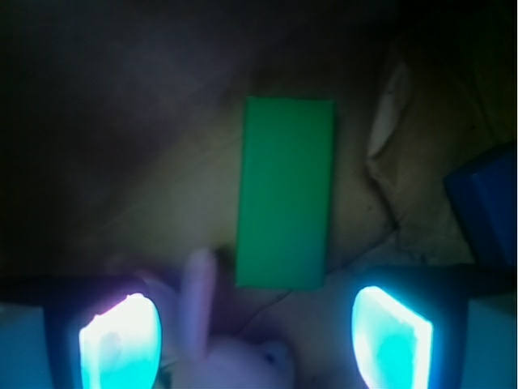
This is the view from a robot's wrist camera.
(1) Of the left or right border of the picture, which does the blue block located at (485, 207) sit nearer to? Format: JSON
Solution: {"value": "right"}
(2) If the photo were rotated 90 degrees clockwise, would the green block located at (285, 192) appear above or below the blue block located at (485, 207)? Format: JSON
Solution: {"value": "above"}
